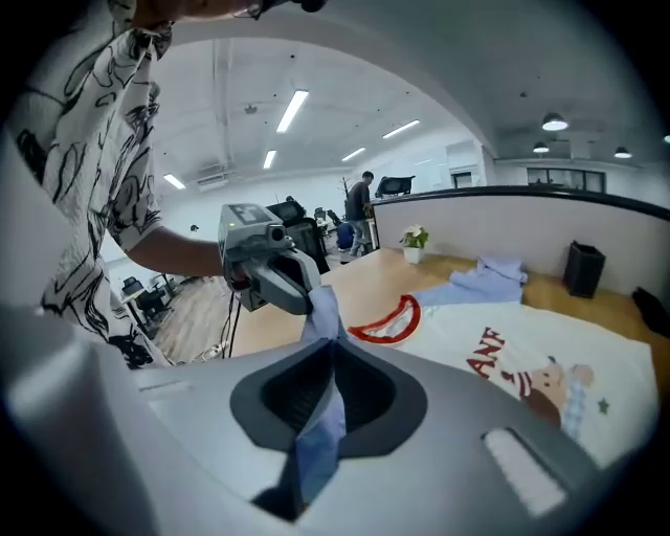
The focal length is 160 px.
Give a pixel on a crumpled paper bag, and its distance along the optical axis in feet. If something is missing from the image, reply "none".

none

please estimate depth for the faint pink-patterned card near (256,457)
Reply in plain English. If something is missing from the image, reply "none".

none

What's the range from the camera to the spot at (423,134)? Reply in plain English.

The estimated depth of the spot at (423,134) from the camera is 12.0 ft.

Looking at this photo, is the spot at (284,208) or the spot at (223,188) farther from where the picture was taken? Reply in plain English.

When the spot at (284,208) and the spot at (223,188) are compared by camera distance, the farther is the spot at (223,188).

